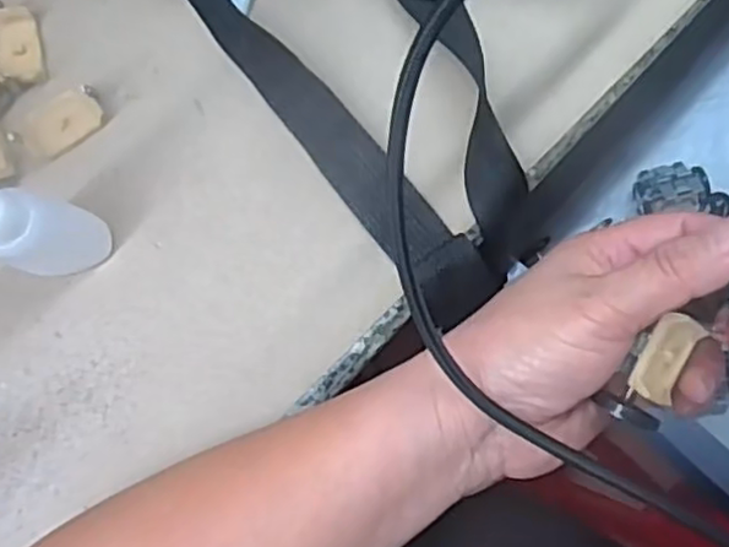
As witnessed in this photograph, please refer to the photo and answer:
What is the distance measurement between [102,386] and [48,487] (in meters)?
0.041

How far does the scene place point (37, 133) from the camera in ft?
1.050

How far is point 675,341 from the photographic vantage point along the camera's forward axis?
27.5cm

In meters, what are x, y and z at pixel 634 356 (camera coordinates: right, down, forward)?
(0.096, 0.029, 0.277)

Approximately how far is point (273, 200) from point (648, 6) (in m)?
0.167

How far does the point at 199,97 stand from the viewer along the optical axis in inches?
12.81

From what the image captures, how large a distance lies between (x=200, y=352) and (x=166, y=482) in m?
0.053

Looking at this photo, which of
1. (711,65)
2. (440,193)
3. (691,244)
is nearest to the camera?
(691,244)

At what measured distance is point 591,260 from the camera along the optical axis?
0.912 feet

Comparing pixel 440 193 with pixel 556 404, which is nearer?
pixel 556 404

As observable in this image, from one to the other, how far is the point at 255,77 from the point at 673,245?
0.573ft

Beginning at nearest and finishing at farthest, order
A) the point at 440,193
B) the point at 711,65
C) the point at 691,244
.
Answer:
the point at 691,244 → the point at 440,193 → the point at 711,65

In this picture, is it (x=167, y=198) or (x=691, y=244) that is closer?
(x=691, y=244)

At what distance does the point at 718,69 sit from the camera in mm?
554

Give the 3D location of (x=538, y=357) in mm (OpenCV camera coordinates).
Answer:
(57, 27, 256)

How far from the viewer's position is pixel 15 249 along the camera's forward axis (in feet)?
0.895

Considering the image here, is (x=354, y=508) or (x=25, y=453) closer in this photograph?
(x=354, y=508)

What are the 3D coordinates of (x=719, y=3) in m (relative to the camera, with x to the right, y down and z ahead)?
(0.258, -0.196, 0.551)

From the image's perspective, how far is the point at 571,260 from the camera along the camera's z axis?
10.94 inches

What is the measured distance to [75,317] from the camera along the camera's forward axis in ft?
1.048

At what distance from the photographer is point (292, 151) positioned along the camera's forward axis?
314 millimetres

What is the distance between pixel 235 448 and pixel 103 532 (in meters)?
0.048

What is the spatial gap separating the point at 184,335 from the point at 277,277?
0.042m
